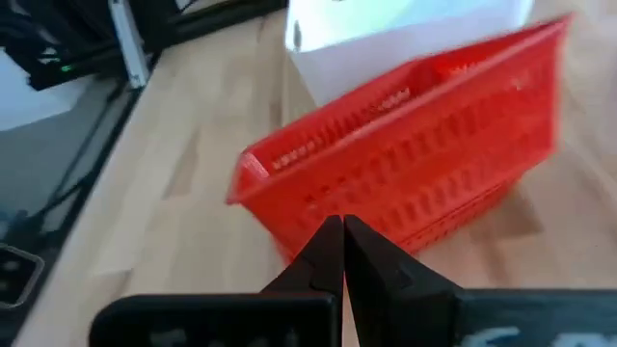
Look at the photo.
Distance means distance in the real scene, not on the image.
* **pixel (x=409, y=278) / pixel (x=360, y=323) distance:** 27 millimeters
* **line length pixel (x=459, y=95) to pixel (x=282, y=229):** 99 millimeters
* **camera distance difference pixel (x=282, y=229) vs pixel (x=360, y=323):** 61 millimeters
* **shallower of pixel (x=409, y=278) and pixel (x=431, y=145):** pixel (x=409, y=278)
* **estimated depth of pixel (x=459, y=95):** 137 millimeters
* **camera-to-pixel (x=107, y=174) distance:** 360 millimeters
